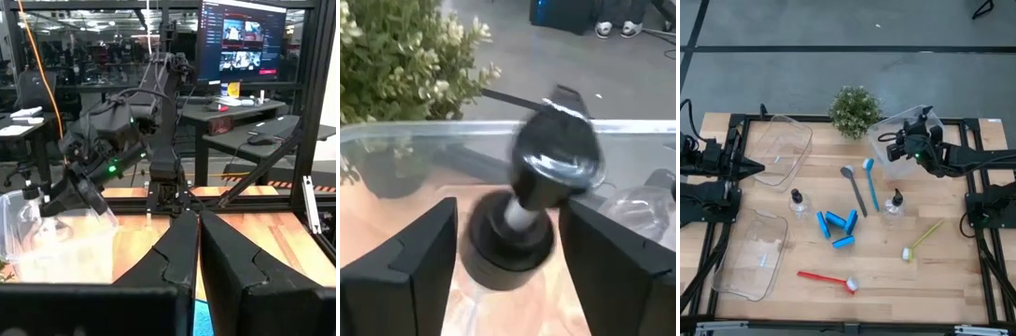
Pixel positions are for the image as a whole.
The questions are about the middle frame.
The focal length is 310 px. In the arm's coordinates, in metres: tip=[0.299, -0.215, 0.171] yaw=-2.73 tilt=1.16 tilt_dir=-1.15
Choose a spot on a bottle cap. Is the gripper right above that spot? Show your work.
Bottle cap: at (543, 166)
Going straight down, the gripper lands at: (510, 216)
Offset right in the picture ≈ 0.008 m
Offset up in the picture ≈ 0.002 m
Picture right, in the arm's axes = (cos(yaw), sin(yaw)) = (cos(-2.73), sin(-2.73)) = (-0.916, -0.400)
Picture up, in the arm's axes = (-sin(yaw), cos(yaw)) = (0.400, -0.916)
Move = offset right * picture right + offset up * picture up = 0.008 * (-0.916, -0.400) + 0.002 * (0.400, -0.916) = (-0.007, -0.005) m
New position = tip + move = (0.299, -0.215) + (-0.007, -0.005) = (0.292, -0.220) m
Length of the move = sqrt((-0.007)^2 + (-0.005)^2) = 0.009 m
Lined up (within 0.02 m)? 0.009 < 0.02, so yes
